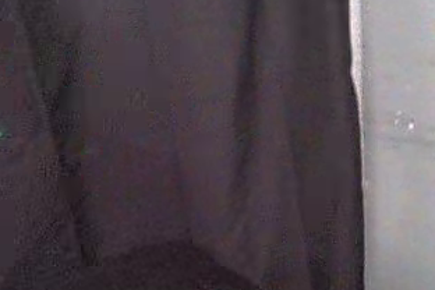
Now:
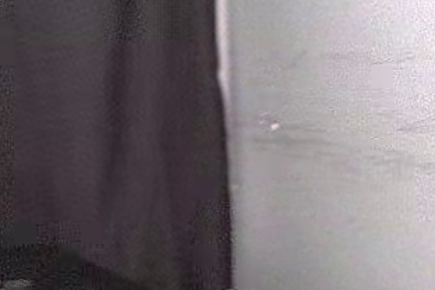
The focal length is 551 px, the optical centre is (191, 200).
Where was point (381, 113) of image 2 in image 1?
out of view
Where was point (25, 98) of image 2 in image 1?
[159, 107]
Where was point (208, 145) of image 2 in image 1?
[339, 144]
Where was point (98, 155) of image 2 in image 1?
[228, 157]
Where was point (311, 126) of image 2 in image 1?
out of view
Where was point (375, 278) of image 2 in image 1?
out of view
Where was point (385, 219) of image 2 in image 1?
out of view
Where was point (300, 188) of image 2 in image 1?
out of view
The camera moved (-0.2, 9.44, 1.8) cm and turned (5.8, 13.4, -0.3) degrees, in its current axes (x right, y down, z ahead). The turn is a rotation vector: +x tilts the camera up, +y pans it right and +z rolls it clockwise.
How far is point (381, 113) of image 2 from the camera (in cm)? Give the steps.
Match in image 1: out of view, so can't triangulate
Depth by eye ≈ 75.0 cm
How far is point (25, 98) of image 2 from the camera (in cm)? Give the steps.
Match in image 1: (159, 107)
Lens distortion: small
Without the rotation = (159, 107) rotated by (-5.8, -13.4, 0.3) degrees = (27, 161)
Disparity in y = 161 - 98 = 63 px
Pixels from centre = 161 - 200 = -39 px
Depth = (focal length * move down - pixels from centre * move ahead) / disparity = (551 * 9.44 - (-39) * 1.8) / 63 = (5201.44 - (-70.2)) / 63 = 5271.64 / 63 = 83.7 cm
